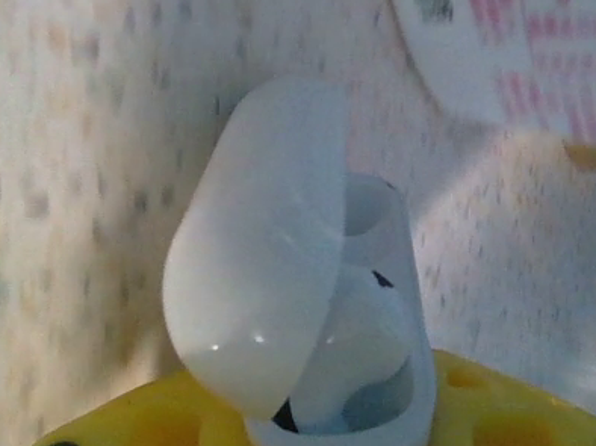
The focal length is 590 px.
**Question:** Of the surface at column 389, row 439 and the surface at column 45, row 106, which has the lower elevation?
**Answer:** surface at column 45, row 106

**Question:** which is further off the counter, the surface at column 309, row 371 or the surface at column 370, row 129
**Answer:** surface at column 309, row 371

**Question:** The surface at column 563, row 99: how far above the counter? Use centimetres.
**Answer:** 3.6

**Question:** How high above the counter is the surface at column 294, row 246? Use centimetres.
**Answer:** 2.9

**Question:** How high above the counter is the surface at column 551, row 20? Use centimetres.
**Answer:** 3.7

